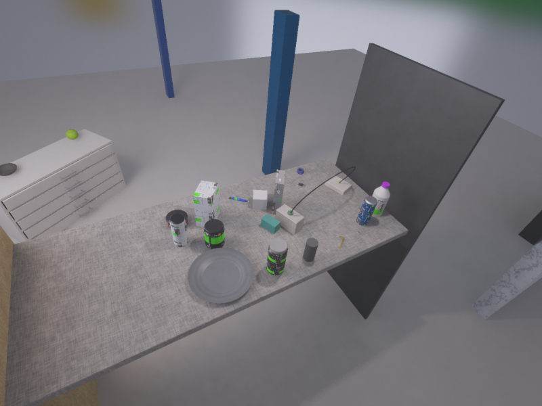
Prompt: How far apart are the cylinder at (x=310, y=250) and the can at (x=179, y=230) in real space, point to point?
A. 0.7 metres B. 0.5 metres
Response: B.

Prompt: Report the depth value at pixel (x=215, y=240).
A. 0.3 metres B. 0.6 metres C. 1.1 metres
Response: C.

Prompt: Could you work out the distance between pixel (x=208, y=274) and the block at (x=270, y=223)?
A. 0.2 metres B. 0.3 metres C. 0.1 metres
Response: B.

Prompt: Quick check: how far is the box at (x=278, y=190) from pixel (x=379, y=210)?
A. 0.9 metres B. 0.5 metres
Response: B.

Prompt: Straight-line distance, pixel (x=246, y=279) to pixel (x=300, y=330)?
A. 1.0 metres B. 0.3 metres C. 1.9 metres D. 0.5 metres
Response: A.

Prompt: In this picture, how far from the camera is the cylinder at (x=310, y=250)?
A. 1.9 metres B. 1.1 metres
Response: B.

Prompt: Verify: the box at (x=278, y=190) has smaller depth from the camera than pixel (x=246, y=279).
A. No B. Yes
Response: A.

